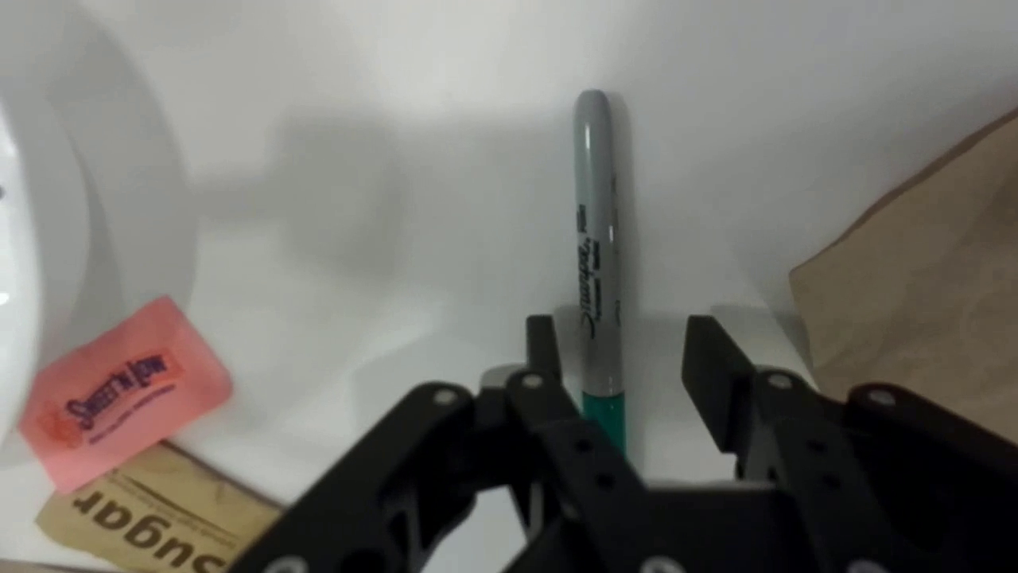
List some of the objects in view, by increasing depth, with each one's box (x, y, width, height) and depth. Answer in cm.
pink sweetener packet: [19, 296, 213, 197]; 17.3 cm
gray sharpie marker: [573, 90, 52, 363]; 18.0 cm
brown sugar packet: [36, 442, 245, 131]; 18.1 cm
brown paper bag: [791, 115, 227, 327]; 18.2 cm

